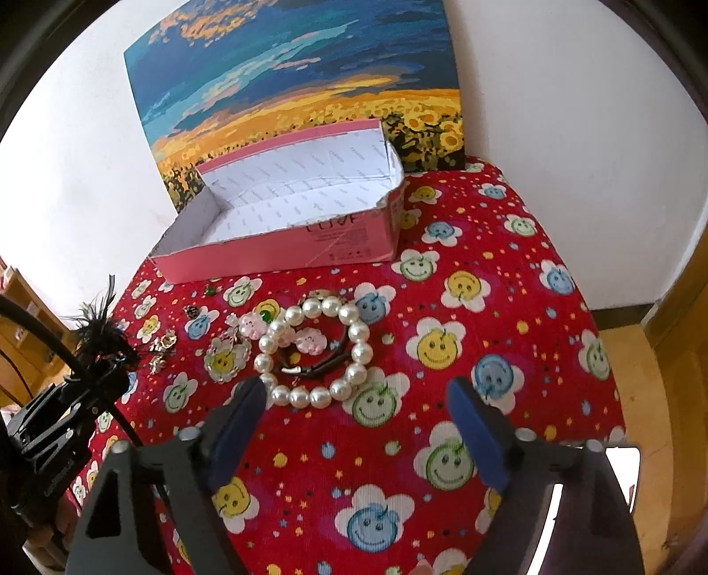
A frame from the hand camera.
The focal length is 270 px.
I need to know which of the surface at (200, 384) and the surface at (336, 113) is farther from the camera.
The surface at (336, 113).
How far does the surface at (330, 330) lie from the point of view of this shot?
19.5 cm.
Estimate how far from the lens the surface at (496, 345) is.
15.8 cm.
